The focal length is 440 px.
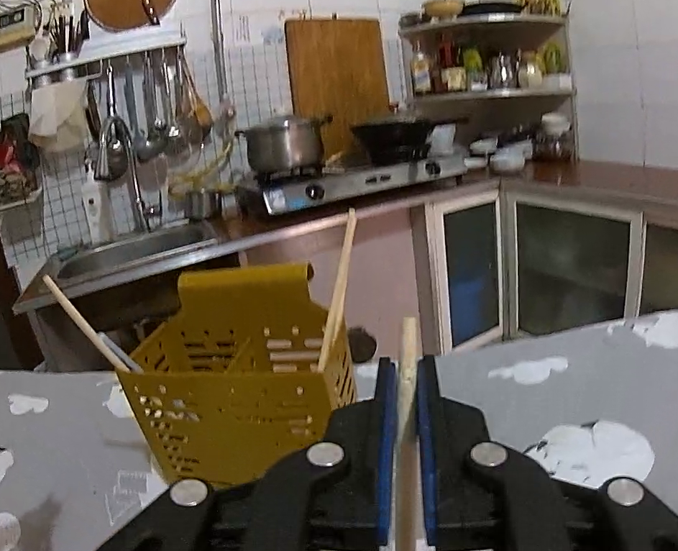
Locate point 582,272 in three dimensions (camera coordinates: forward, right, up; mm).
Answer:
(1262, 770, 2)

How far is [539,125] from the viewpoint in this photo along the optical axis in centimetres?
173.5

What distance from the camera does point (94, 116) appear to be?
1.289 meters

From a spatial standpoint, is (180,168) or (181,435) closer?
(181,435)

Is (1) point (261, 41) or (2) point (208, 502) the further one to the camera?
(1) point (261, 41)

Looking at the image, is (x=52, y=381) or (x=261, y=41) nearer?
(x=52, y=381)

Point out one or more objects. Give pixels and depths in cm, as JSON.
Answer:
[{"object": "caddy", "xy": [236, 401], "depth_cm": 26.1}]

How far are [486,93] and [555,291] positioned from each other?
0.840m

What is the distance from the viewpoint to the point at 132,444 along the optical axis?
15.04 inches

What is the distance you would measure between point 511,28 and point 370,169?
1005mm

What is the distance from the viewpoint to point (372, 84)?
1739mm

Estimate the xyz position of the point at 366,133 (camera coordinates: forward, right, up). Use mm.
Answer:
(1470, 87, 487)

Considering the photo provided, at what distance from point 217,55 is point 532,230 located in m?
1.296

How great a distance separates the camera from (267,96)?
1.591 m

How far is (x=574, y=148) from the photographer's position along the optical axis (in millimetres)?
1675

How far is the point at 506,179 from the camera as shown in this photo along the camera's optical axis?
1407mm

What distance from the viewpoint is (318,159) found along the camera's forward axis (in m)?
1.350

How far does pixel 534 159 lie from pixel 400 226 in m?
0.834
